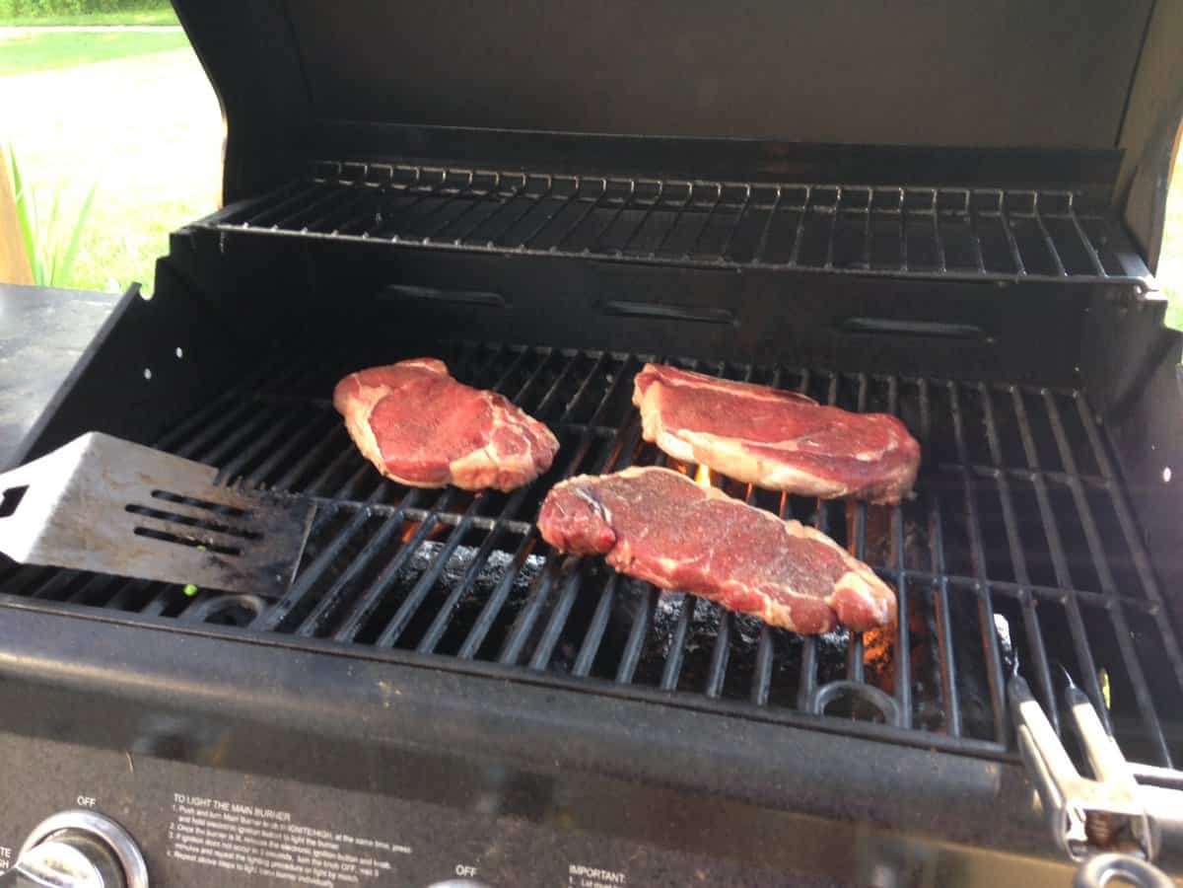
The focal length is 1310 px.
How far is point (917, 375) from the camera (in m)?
0.982
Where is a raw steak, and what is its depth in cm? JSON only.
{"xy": [716, 549], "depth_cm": 79.6}
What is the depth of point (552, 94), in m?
0.956
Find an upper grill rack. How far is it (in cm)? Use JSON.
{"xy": [708, 225], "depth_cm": 91.2}
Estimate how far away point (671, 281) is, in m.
0.997
